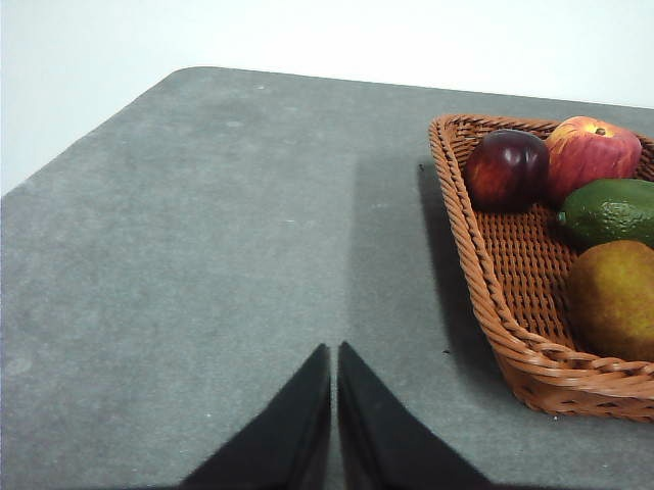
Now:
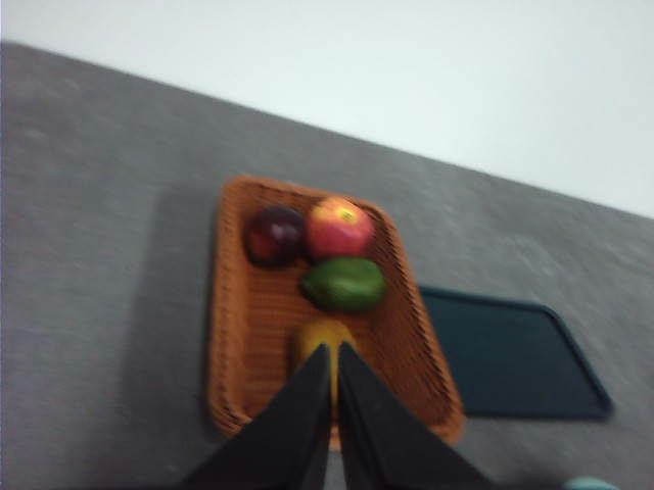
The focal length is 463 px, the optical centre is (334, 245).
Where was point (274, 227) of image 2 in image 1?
[507, 151]
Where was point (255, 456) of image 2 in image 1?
on the gripper
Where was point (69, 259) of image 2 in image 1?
[279, 216]
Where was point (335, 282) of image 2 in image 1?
[608, 205]
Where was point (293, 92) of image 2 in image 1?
[479, 59]
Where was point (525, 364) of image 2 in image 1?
out of view
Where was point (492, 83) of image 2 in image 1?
out of view
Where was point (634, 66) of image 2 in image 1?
out of view
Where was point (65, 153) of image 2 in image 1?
[263, 135]
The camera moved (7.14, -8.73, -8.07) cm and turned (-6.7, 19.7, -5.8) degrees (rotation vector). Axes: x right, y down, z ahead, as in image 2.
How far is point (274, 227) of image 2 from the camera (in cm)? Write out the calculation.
Same point in image 1: (507, 151)
Lens distortion: small
Corrected for the turn = (507, 151) rotated by (6.7, -19.7, 5.8) degrees = (354, 111)
Parallax in y = 111 - 227 = -116 px
Pixels from centre = 111 - 245 = -134 px
Depth = (focal length * move down - pixels from centre * move ahead) / parallax = (463 * (-8.73) - (-134) * (-8.07)) / (-116) = (-4041.99 - 1081.38) / (-116) = -5123.37 / (-116) = 44.2 cm
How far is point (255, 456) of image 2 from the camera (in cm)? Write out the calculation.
Same point in image 1: it moves with the camera, so can't triangulate
Depth ~ 7.4 cm
